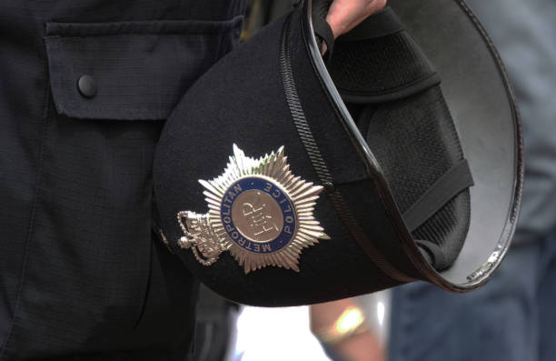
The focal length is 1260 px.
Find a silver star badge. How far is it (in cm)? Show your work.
Pixel: (253, 214)
Edge pixels: (179, 239), (317, 197)
Apparent size = sqrt((317 - 179)^2 + (239 - 197)^2) = 144 px
True size ≈ 10.2 cm
Distance = focal length * true size / apparent size = 1260 * 10.2 / 144 = 89.2 cm
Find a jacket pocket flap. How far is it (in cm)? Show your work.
Pixel: (131, 65)
Edge pixels: (51, 80), (233, 44)
Apparent size = sqrt((233 - 51)^2 + (80 - 44)^2) = 186 px
True size ≈ 13.8 cm
Distance = focal length * true size / apparent size = 1260 * 13.8 / 186 = 93.5 cm
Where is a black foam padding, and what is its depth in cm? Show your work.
Pixel: (404, 125)
Edge pixels: (364, 22), (455, 258)
Apparent size = sqrt((455 - 364)^2 + (258 - 22)^2) = 253 px
True size ≈ 21.5 cm
Distance = focal length * true size / apparent size = 1260 * 21.5 / 253 = 107.1 cm
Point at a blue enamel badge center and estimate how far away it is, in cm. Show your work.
Pixel: (258, 215)
Edge pixels: (232, 185), (284, 245)
Apparent size = sqrt((284 - 232)^2 + (245 - 185)^2) = 79 px
True size ≈ 5.7 cm
Distance = focal length * true size / apparent size = 1260 * 5.7 / 79 = 90.9 cm
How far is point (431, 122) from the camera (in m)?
1.094
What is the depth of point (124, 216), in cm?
94.5
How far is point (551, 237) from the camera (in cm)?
120.6
